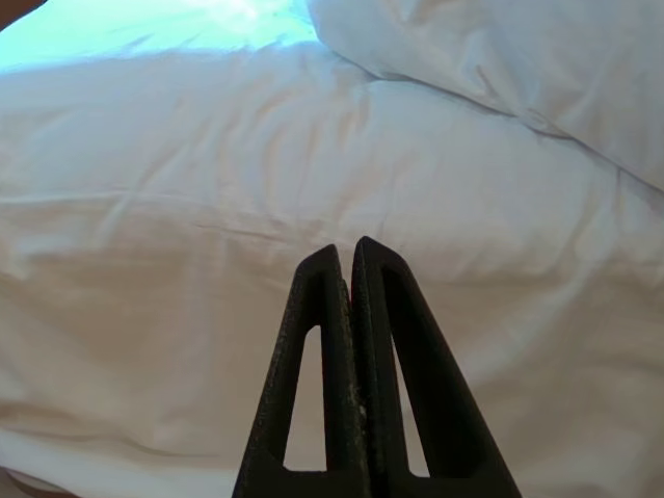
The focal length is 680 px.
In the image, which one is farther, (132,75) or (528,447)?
(132,75)

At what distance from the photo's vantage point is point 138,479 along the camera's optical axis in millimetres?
504

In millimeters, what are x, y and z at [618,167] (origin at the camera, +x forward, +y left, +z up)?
(402, -163, 45)

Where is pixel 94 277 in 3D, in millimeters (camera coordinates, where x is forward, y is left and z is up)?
(439, 157, -19)

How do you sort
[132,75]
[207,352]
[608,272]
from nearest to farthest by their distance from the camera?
[608,272], [207,352], [132,75]

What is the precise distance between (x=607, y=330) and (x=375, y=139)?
18.0 centimetres

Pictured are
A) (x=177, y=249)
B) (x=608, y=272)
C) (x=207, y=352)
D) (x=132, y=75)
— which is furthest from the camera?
(x=132, y=75)

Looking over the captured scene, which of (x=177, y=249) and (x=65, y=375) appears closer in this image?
(x=177, y=249)

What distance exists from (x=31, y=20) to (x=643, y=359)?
1.973 feet

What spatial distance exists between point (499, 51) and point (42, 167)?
0.302 metres

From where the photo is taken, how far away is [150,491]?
50.1 centimetres

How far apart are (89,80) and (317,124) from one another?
18.1 cm

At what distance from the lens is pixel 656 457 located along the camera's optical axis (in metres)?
0.435

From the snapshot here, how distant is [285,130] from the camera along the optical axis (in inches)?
17.55

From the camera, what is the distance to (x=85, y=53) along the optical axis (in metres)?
0.547

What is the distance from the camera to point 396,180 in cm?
41.6

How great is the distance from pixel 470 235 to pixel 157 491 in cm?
30.4

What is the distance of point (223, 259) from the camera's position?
1.372 ft

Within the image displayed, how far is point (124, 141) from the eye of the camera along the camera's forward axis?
0.444 m

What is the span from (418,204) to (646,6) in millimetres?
153

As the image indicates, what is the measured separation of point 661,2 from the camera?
363mm

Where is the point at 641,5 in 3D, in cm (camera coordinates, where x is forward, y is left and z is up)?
(37.1, -16.0, 12.5)

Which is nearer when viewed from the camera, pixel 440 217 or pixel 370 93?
pixel 440 217
